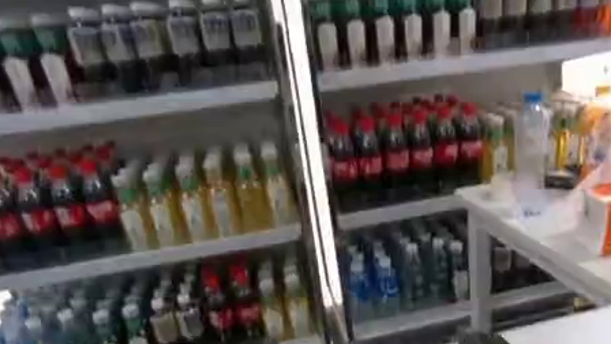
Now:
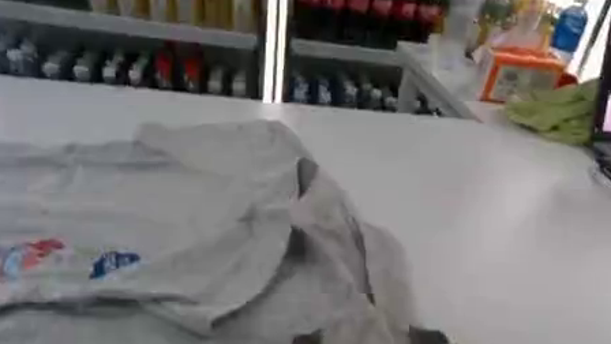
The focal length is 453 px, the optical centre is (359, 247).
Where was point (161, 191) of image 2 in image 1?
out of view
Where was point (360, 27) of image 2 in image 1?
[406, 184]
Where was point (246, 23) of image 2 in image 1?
[286, 215]
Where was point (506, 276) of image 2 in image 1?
out of view
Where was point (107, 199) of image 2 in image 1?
out of view
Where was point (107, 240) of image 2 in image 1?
out of view
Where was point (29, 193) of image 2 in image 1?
out of view
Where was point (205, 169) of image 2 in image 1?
out of view
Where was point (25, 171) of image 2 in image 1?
out of view
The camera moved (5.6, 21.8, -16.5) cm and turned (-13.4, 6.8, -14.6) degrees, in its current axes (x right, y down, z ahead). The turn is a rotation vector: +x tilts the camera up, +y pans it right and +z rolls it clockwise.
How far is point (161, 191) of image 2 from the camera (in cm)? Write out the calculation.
In image 1: out of view, so can't triangulate
Estimated depth ≈ 42.3 cm
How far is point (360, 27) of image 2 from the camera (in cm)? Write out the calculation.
In image 1: (406, 184)
Lens distortion: small
With the camera's turn undone = (406, 184) rotated by (13.4, -6.8, 14.6) degrees = (383, 80)
Parallax in y = 80 - 27 = 53 px
Pixels from centre = 80 - 247 = -167 px
Depth = (focal length * move down - pixels from centre * move ahead) / parallax = (453 * 21.8 - (-167) * (-16.5)) / 53 = (9875.4 - 2755.5) / 53 = 7119.9 / 53 = 134.3 cm
